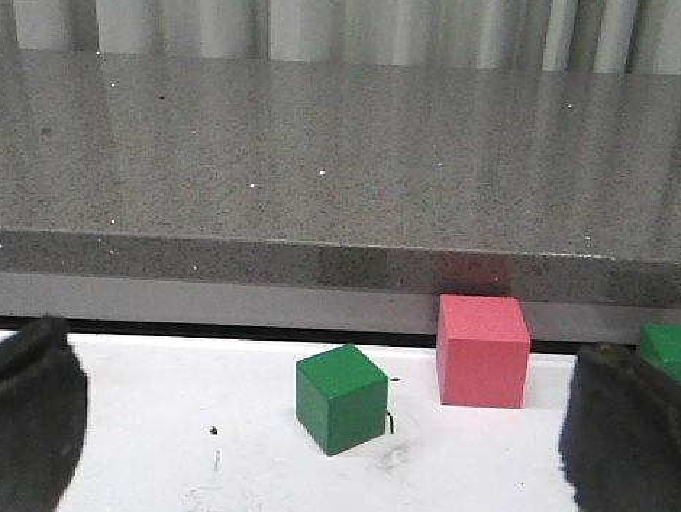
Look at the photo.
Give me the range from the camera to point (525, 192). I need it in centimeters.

66.4 centimeters

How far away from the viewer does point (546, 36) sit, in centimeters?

106.0 centimeters

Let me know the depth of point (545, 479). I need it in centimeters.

48.0 centimeters

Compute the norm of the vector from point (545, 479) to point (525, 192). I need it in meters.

0.279 meters

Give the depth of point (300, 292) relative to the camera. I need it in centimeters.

58.8 centimeters

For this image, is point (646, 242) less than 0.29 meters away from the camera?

No

